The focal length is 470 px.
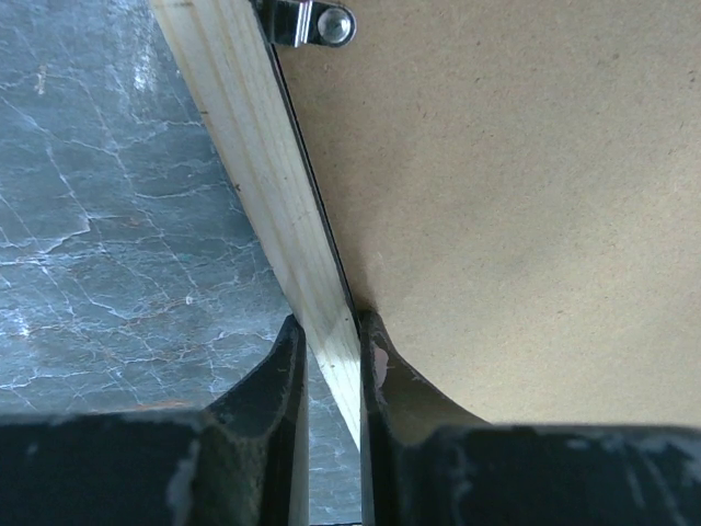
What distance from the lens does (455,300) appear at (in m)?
0.16

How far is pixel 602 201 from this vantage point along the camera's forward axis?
0.14 metres

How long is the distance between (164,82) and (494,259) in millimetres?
105

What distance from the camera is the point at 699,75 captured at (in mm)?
112

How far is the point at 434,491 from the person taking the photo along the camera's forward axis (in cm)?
3.9

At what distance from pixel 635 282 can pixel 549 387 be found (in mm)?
70

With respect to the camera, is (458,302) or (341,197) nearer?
(341,197)

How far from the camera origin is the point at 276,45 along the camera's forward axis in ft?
0.31

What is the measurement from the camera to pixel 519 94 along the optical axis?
110 mm

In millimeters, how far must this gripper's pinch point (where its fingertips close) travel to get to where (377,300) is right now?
17

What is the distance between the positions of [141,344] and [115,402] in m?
0.04

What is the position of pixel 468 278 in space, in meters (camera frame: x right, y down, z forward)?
(0.038, 0.005, 0.156)

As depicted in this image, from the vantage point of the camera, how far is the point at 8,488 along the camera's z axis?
0.101 feet

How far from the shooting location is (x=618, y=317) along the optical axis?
180 mm

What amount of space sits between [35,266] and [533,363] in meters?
0.18

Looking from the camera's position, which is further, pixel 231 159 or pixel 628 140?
pixel 628 140

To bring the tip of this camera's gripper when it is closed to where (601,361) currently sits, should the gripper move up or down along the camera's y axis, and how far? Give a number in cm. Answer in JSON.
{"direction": "down", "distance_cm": 2.3}

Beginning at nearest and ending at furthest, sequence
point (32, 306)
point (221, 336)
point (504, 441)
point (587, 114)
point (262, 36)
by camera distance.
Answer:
point (504, 441), point (262, 36), point (587, 114), point (32, 306), point (221, 336)

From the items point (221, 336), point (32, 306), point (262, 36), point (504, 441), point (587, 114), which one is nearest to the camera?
point (504, 441)

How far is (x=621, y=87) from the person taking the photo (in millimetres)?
112

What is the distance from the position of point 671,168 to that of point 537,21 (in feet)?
0.21

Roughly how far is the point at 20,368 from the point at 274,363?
11.4 cm

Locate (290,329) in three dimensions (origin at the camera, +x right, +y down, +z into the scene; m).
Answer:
(-0.016, 0.018, 0.125)

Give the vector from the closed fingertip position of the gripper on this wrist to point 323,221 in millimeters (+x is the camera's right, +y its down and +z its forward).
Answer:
(-3, -30, -23)

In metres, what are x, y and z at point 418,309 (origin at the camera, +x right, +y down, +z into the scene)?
(0.024, 0.016, 0.164)

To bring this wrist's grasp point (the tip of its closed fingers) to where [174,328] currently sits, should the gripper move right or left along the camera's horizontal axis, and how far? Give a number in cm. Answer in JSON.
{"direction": "left", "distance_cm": 5.3}

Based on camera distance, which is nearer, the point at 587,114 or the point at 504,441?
the point at 504,441
